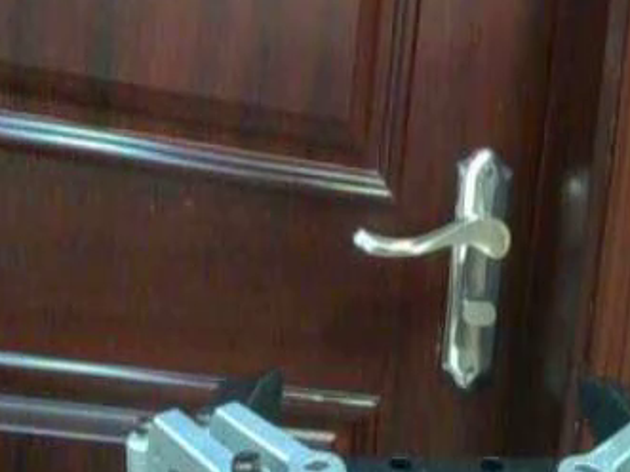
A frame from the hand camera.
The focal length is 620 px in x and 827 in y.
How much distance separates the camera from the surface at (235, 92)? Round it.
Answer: 48 cm
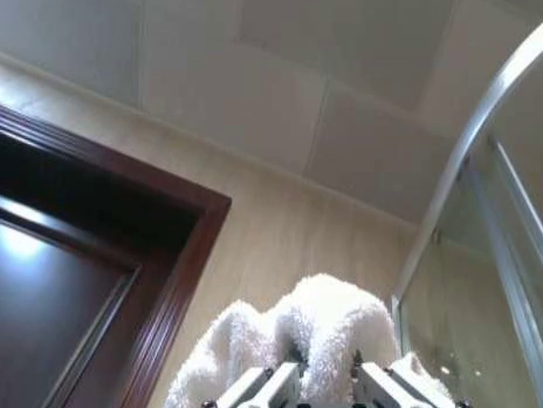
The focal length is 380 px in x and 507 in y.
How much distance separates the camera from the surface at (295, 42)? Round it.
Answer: 119 cm
